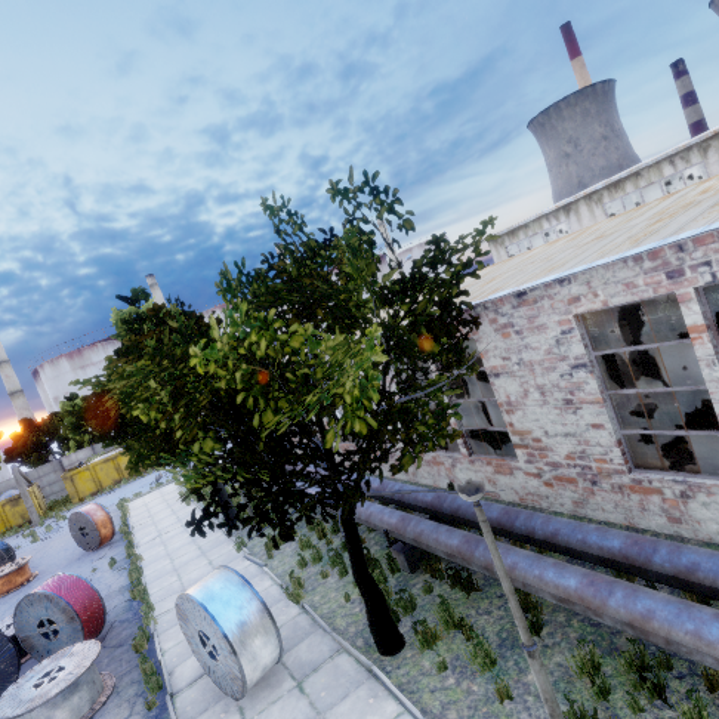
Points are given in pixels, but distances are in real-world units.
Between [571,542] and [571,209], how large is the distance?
29.4 metres

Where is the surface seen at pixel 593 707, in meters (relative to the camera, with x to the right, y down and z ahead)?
(2.72, 4.08, 5.69)

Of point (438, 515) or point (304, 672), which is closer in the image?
point (304, 672)

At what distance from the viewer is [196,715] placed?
832 cm

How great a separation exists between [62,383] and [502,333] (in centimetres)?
7690

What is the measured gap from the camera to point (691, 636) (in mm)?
5228

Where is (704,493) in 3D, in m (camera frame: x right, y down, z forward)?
(5.61, 2.19, 8.06)

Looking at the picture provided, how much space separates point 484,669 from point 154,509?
2277 cm

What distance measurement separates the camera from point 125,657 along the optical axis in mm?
11117

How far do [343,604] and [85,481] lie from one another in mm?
35806

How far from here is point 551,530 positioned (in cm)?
798

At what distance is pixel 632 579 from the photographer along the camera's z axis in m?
7.92

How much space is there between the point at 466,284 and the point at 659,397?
6117 mm

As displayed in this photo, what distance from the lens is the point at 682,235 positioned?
6.93 meters

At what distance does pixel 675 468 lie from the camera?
32.4 feet

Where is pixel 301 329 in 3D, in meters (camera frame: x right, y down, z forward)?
(-0.72, -0.36, 5.65)

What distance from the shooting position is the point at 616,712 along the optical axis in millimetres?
5922

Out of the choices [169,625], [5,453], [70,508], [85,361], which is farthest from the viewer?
[85,361]

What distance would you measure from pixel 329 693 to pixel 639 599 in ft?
16.6

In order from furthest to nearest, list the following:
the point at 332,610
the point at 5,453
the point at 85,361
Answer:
the point at 85,361 → the point at 5,453 → the point at 332,610

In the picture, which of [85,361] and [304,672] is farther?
[85,361]

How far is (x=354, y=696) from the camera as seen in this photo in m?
7.54

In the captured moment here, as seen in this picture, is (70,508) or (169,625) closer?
(169,625)
